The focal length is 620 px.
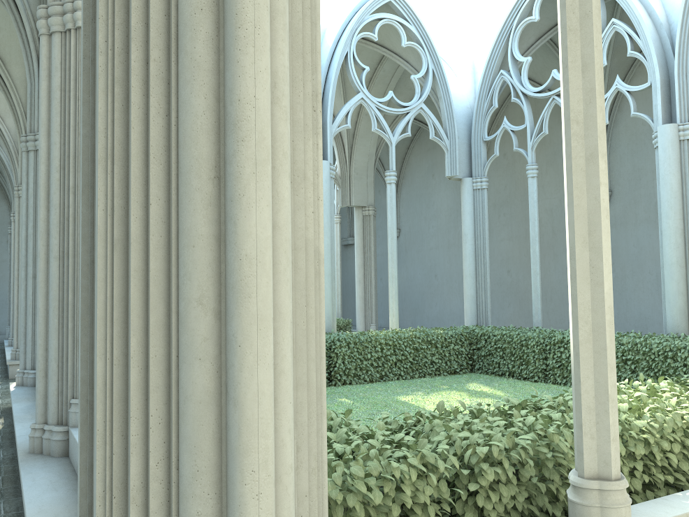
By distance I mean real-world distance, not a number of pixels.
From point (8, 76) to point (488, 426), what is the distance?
13270mm

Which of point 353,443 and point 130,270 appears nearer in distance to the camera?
point 130,270

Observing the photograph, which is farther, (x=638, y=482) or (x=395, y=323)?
(x=395, y=323)

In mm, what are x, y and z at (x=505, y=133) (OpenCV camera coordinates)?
(4813, -3728, 18558)

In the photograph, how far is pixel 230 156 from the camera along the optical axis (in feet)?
5.37

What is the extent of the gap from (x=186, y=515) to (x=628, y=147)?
15.5 metres

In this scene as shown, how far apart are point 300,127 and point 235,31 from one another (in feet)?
1.21

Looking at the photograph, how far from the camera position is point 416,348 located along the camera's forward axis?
37.2 ft

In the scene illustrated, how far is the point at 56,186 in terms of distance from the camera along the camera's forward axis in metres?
5.08

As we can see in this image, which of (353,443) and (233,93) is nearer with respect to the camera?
(233,93)

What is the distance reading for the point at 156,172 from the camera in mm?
1696

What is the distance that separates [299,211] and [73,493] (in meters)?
3.04

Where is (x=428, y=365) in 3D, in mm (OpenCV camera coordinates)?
(1527, 1946, 11247)

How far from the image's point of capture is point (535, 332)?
10.6 meters

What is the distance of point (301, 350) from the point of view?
6.15 ft

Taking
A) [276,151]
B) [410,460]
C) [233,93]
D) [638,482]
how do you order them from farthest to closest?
[638,482] → [410,460] → [276,151] → [233,93]

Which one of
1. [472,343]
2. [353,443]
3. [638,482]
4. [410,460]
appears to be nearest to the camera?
[410,460]

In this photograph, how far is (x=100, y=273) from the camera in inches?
67.2

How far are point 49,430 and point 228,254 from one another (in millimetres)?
4115

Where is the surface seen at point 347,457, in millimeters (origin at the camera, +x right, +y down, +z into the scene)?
(13, 843, 2616)

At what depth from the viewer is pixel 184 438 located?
1.63 meters

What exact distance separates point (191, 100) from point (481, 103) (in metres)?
12.4

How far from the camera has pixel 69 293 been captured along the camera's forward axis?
4.97 metres
